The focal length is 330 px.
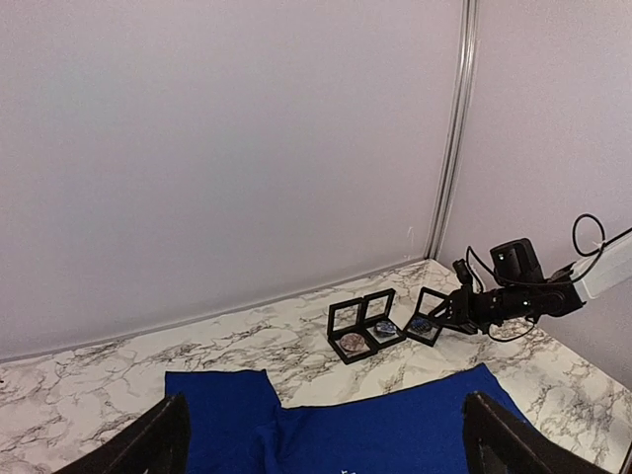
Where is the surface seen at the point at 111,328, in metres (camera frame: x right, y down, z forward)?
(-0.412, 0.166, 0.546)

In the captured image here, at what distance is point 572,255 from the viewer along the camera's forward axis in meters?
0.603

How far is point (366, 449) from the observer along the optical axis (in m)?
0.394

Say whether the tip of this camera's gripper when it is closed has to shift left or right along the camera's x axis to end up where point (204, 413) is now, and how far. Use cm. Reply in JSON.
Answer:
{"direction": "left", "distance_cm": 17.3}

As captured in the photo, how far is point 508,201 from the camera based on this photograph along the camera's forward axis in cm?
73.7

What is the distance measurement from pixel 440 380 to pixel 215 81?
630 mm

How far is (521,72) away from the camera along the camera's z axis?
621mm

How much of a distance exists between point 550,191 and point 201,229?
0.745 meters

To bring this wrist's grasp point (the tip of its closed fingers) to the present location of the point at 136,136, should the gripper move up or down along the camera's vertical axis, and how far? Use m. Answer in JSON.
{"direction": "up", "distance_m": 0.222}

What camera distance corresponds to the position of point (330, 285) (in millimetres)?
774

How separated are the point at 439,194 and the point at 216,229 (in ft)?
2.008

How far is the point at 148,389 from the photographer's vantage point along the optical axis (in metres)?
0.448

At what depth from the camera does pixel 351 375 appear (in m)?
0.528

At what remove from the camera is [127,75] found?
1.336ft

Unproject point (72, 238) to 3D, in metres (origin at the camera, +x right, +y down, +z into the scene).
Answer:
(-0.420, -0.008, 0.452)

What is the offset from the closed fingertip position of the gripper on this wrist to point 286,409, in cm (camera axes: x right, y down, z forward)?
(-5.2, 18.4, 34.1)

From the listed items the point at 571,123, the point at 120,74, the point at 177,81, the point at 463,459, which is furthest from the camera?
the point at 571,123

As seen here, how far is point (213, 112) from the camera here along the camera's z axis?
506 mm

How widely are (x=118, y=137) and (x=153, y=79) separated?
0.107 metres

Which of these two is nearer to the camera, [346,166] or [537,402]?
[537,402]

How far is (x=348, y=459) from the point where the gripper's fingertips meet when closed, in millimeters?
371

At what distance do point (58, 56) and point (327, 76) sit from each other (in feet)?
1.559

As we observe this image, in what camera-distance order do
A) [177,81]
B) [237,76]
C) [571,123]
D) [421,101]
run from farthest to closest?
[421,101], [571,123], [237,76], [177,81]

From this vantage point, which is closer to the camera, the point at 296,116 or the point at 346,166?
the point at 296,116

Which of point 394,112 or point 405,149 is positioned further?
point 405,149

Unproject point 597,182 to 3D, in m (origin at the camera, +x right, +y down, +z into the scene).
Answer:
(0.577, -0.128, 0.525)

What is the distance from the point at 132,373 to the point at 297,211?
17.40 inches
